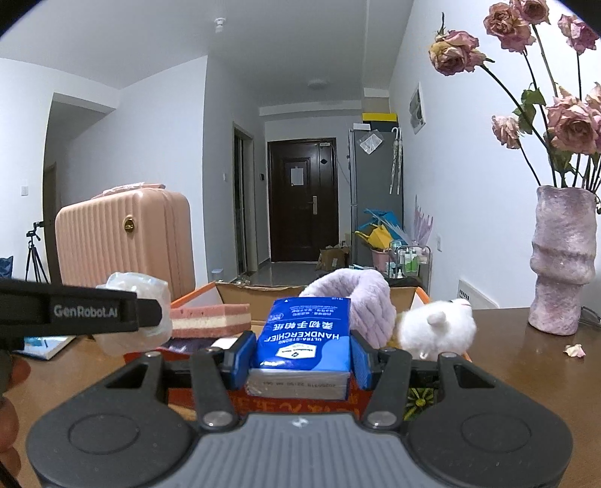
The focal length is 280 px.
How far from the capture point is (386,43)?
1924mm

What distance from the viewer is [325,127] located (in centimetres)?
426.8

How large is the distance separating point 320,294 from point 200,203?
104.43 inches

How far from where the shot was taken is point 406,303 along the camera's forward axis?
395mm

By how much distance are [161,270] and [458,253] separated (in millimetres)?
1405

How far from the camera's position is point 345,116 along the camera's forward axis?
4.156 meters

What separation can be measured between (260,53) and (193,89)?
0.838m

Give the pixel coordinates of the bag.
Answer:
(154, 288)

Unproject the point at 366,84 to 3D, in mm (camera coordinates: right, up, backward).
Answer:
(838, 2413, -2957)

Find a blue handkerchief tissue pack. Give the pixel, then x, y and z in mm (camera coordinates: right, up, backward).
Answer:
(306, 338), at (3, -33, -134)

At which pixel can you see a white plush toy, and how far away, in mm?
[436, 330], 189 mm

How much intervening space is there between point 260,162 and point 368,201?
2272 millimetres

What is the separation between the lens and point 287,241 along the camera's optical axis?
487.3 cm

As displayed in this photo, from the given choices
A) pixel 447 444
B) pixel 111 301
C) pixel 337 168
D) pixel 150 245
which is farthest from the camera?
pixel 337 168

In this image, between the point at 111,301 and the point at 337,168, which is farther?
the point at 337,168

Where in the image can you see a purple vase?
(564,263)

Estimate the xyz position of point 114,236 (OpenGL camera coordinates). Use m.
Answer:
(-0.326, 0.060, -0.405)

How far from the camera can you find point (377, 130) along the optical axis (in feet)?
8.755

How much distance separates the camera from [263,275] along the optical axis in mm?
4011

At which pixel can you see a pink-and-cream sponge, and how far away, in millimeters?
(210,319), 271 millimeters

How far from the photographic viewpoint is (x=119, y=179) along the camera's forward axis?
2.673 m

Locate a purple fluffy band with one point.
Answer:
(357, 300)

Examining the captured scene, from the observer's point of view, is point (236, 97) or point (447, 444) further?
point (236, 97)
